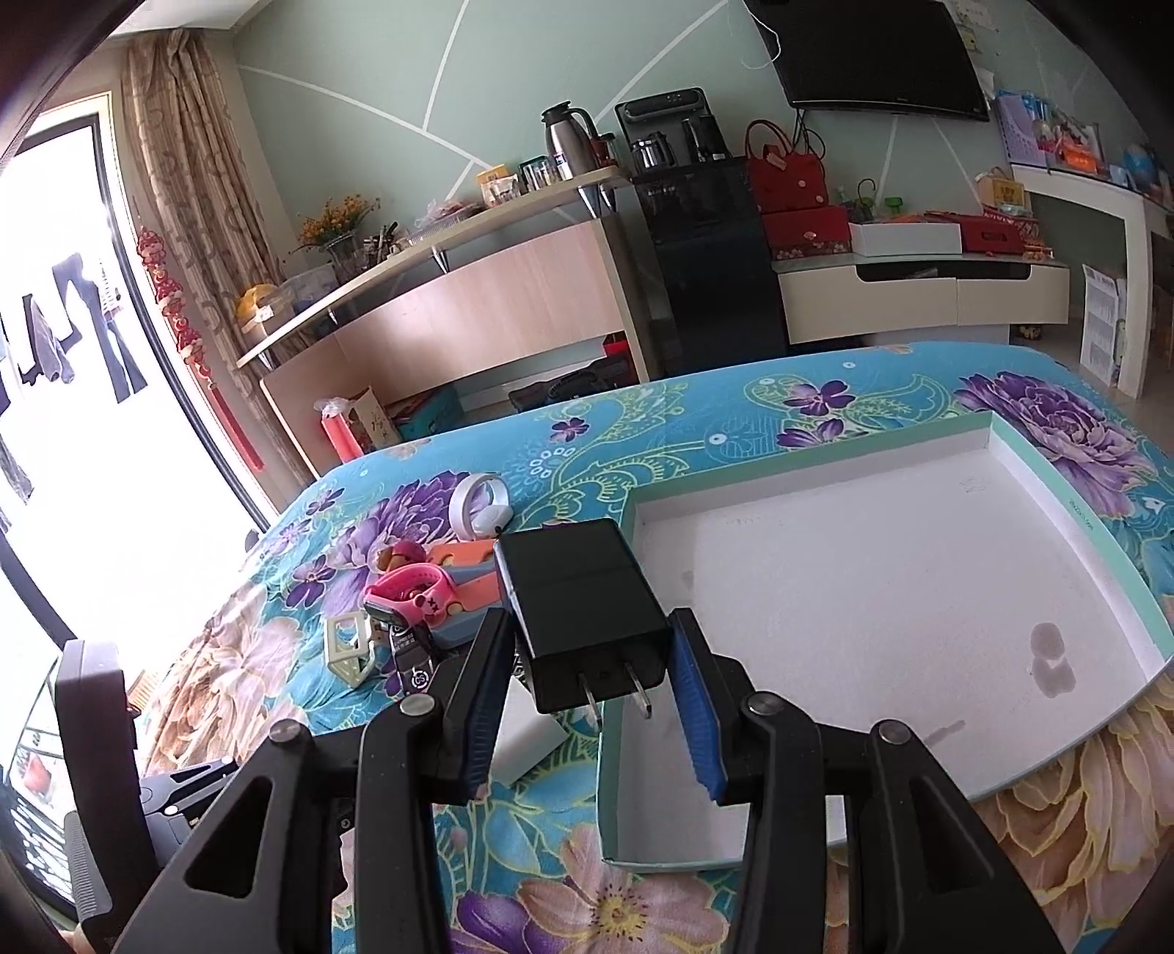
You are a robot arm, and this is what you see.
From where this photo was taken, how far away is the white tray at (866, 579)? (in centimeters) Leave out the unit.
21
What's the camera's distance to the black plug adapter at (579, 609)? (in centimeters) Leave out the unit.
12
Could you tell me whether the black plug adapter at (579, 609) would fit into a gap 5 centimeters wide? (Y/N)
Y.
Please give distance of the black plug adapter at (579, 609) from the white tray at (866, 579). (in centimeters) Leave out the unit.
18
